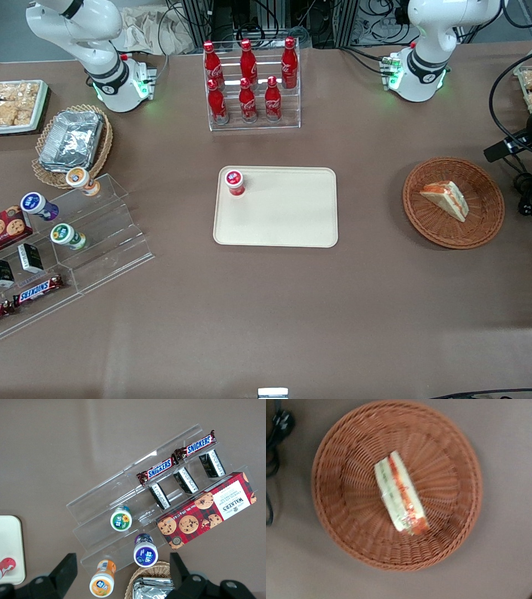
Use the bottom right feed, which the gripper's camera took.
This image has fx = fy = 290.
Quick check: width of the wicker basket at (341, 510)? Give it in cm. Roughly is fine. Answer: 29 centimeters.
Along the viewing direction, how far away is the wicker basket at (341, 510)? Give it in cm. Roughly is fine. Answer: 55 centimeters.
